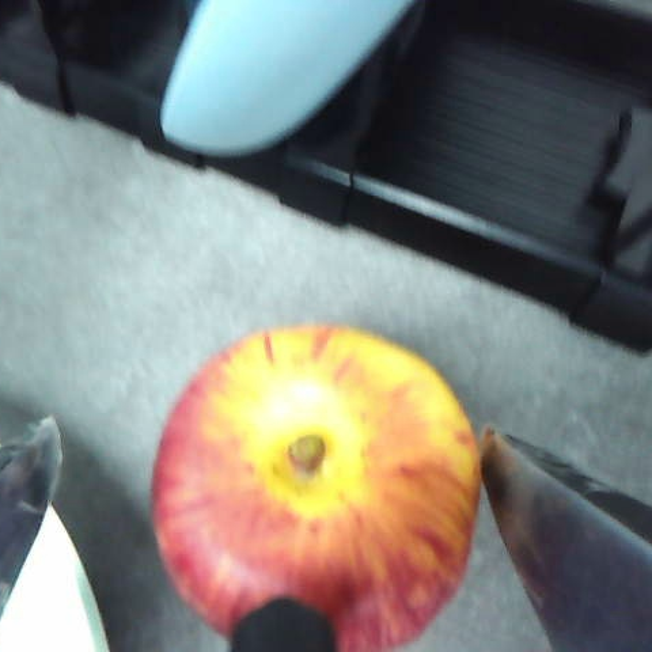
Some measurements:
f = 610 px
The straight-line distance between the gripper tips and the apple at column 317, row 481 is 2 cm.
